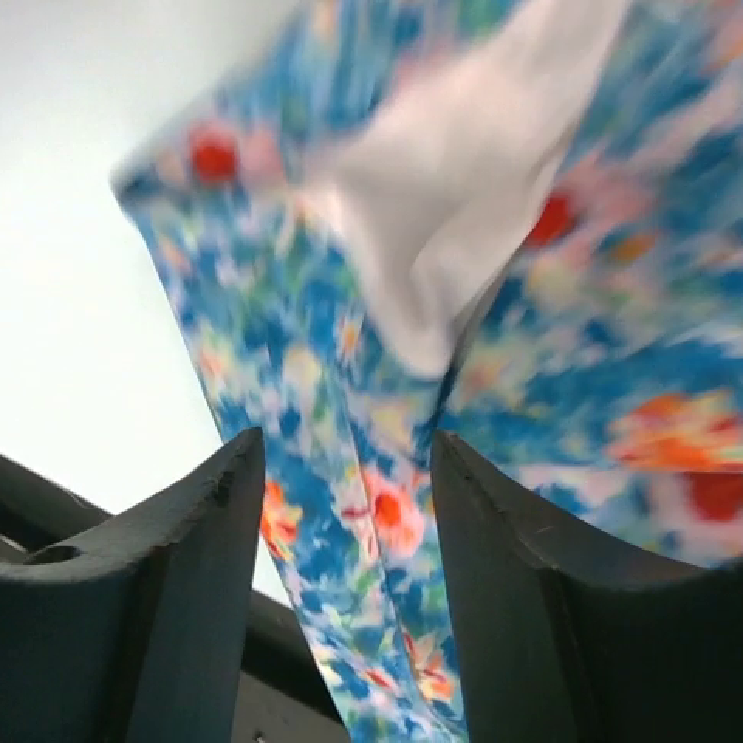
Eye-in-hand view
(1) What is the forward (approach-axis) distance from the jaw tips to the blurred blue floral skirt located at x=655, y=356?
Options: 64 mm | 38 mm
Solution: 38 mm
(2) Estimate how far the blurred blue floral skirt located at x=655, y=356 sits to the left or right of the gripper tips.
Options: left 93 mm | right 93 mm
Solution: right 93 mm
